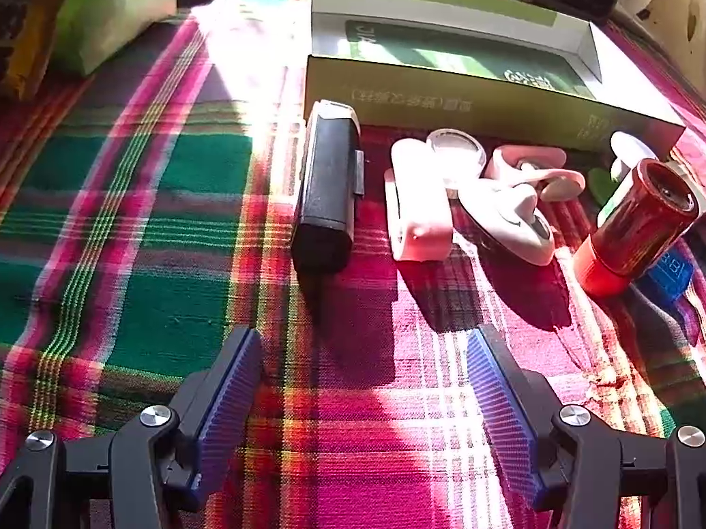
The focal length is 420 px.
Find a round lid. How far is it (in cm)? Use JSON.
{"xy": [456, 150], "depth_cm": 17.5}
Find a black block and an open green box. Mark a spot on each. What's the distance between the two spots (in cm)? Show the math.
Black block: at (327, 184), depth ≈ 13.6 cm
Open green box: at (473, 61), depth ≈ 26.6 cm
Offset across the image ≈ 13.2 cm
Depth offset = 26.6 - 13.6 = 13.0 cm
Straight-line distance = √(offset across the image² + depth offset²) = √(13.2² + 13.0²) = 18.5 cm
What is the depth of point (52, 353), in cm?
10.6
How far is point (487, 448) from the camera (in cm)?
11.1
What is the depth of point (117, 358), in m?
0.112
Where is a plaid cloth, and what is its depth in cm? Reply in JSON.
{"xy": [112, 198], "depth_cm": 15.2}
